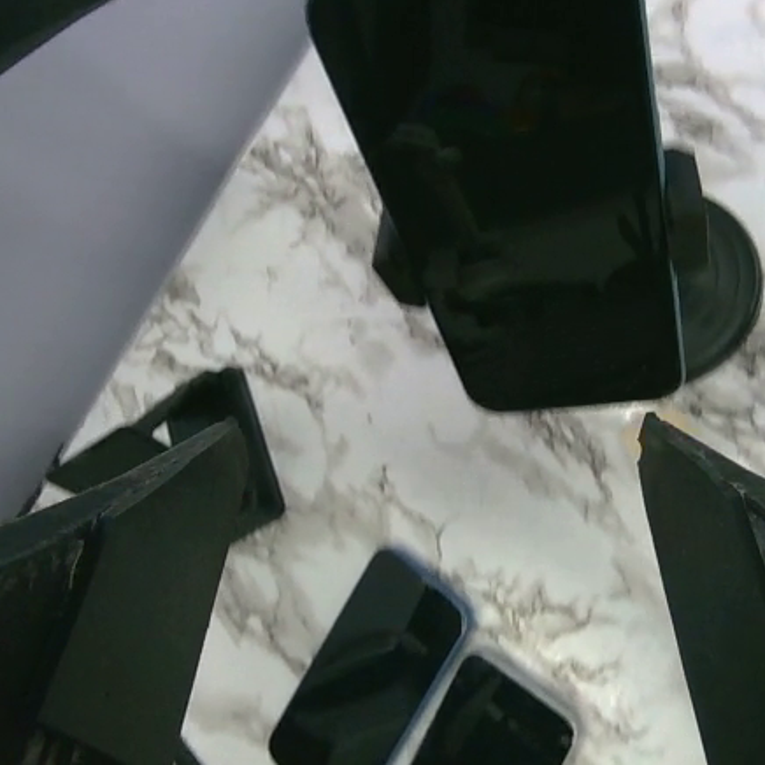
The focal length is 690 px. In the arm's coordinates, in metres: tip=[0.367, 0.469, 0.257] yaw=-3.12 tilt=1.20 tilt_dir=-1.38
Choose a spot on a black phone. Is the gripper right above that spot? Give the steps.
Black phone: pixel (492, 722)
Where the gripper would land: (637, 507)
Offset right in the image ≈ -0.081 m
Offset up in the image ≈ -0.105 m
Image right, in the arm's axes = (cos(yaw), sin(yaw)) = (cos(-3.12), sin(-3.12)) = (-1.000, -0.022)
Image up, in the arm's axes = (-sin(yaw), cos(yaw)) = (0.022, -1.000)
Move = offset right × image right + offset up × image up = -0.081 × (-1.000, -0.022) + (-0.105) × (0.022, -1.000) = (0.079, 0.107) m
New position = tip + move = (0.367, 0.469) + (0.079, 0.107) = (0.446, 0.576) m
Length of the move = √(0.079² + 0.107²) = 0.133 m
Lined up (within 0.02 m)? 0.133 ≥ 0.02, so no
